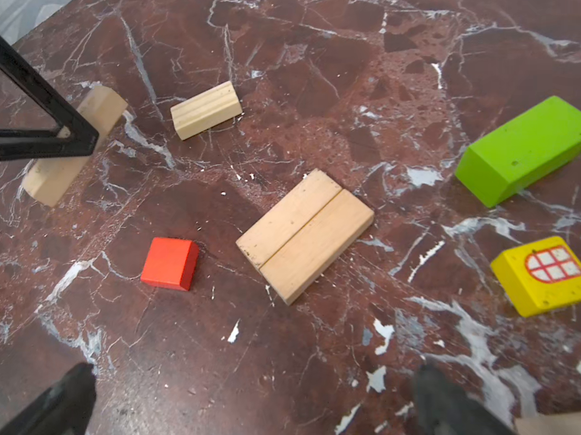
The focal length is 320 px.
1. To push the yellow cube at x=544, y=277 out of the shot without it ever being centred, should the camera turn right or left?
a: right b: left
b
2. Suppose the camera were aimed squarely at the red cube at x=168, y=270. Which way, left or right, should it pan to center the plain plank at x=317, y=189?
a: right b: left
a
3. With x growing to the right, is centre_x minus the green bar at x=546, y=136's x less than zero?
a: yes b: no
a
4. Slicing the image top to bottom at a point between the yellow cube at x=544, y=277 and the plain plank at x=317, y=189, would the plain plank at x=317, y=189 be in the right or left half?
a: left b: right
a
5. Turn the image a quarter turn anticlockwise: which of the red cube at x=168, y=270 or the plain plank at x=317, y=189 is then nearer the left-hand edge?
a: the plain plank b: the red cube
a
6. Scanning this photo from bottom to top, which of the red cube at x=168, y=270 or the green bar at x=546, y=136 do you reach last?
a: the green bar b: the red cube
a
